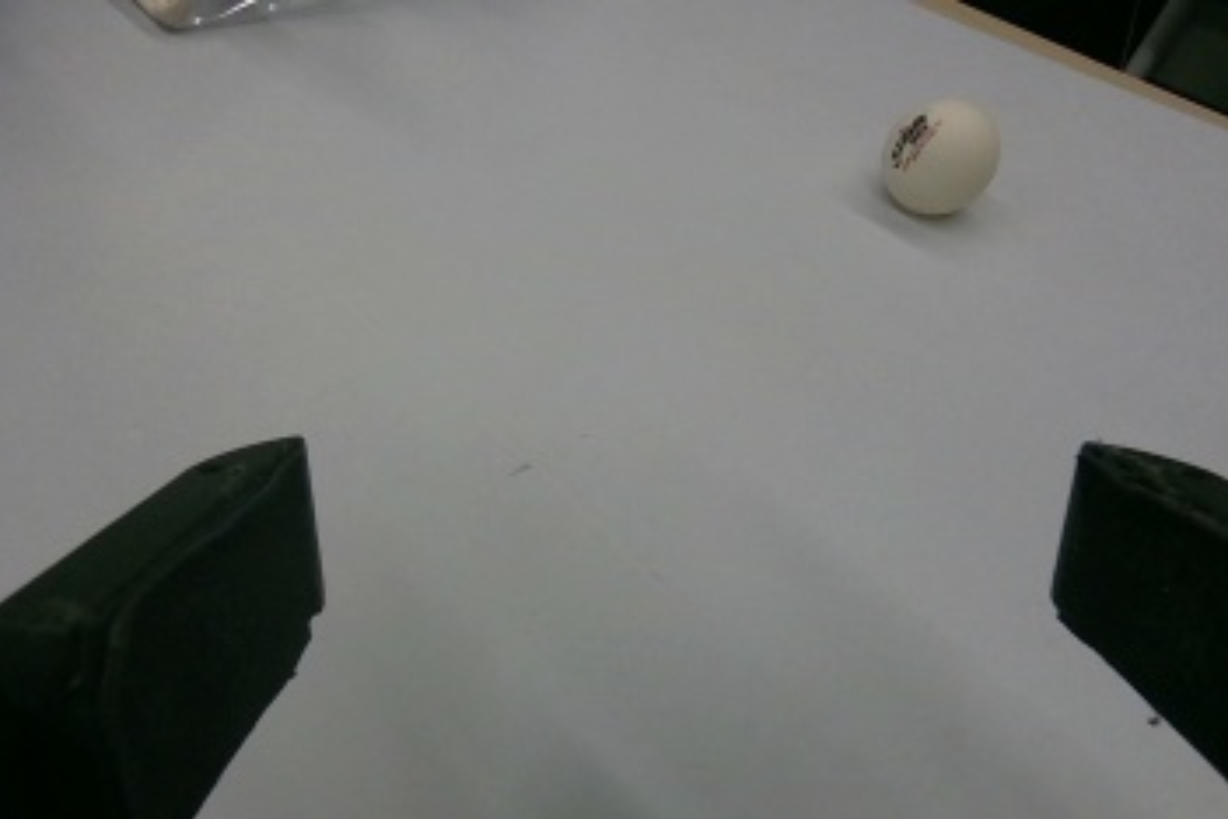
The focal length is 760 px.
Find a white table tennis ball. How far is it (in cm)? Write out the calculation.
Pixel: (939, 159)
Edge pixels: (917, 110), (964, 204)
Apparent size = √((964 - 917)² + (204 - 110)²) = 105 px
Real size ≈ 3.6 cm
Distance = focal length · real size / apparent size = 760 · 3.6 / 105 = 26.1 cm
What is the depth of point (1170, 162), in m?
0.333
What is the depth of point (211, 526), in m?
0.068
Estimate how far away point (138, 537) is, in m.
0.066
